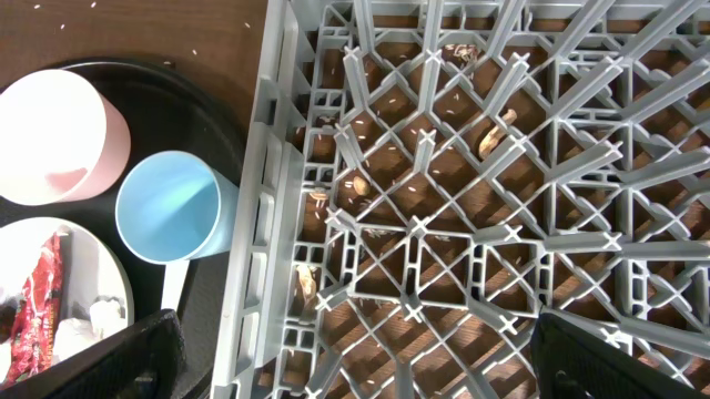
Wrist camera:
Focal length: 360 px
If objects in the photo were listed from top to bottom, which of the red wrapper at (36, 323) or the cup at (64, 136) would come earlier? the cup
If an object sitting exactly at the photo's centre swapped places with the red wrapper at (36, 323), which way would the red wrapper at (36, 323) move, right or left? right
If objects in the photo were listed from top to bottom, which of the cup at (64, 136) or the red wrapper at (36, 323) would come earlier? the cup
Would the cup at (64, 136) survive a crop that discards everything to the right of the gripper? yes
